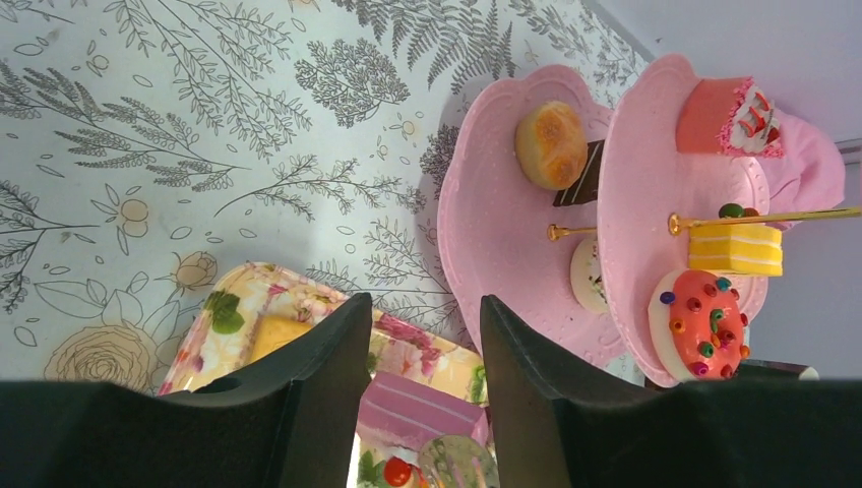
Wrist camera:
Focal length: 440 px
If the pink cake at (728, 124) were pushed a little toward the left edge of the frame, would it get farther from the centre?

No.

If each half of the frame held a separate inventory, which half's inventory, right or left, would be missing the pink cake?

Left.

